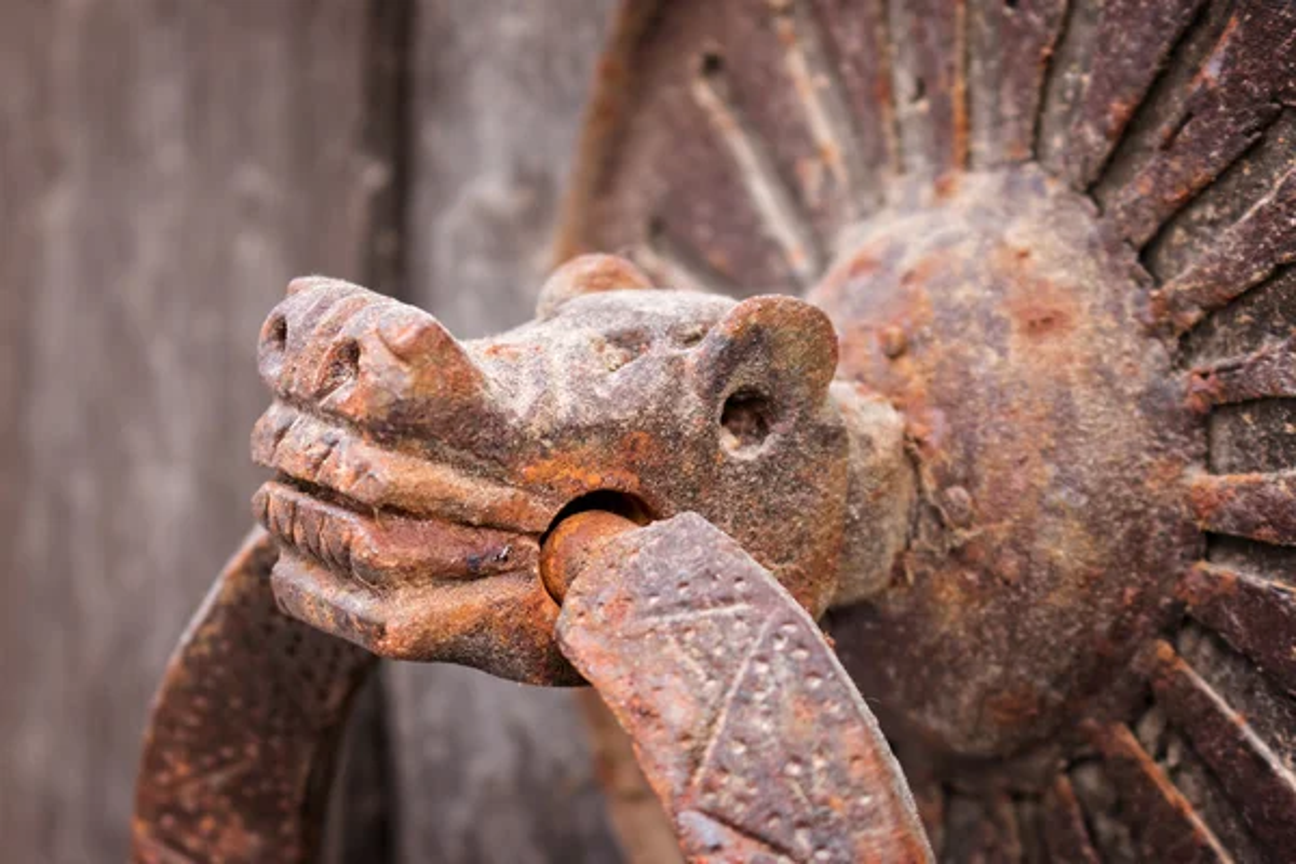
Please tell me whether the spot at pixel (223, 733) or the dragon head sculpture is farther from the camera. the spot at pixel (223, 733)
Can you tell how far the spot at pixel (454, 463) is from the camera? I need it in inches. 8.0in
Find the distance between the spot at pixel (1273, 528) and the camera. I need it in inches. 8.9in
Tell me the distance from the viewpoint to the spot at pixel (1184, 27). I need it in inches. 9.1in
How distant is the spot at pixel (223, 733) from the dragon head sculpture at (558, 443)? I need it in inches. 3.1in
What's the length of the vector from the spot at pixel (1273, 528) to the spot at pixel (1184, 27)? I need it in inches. 2.2in
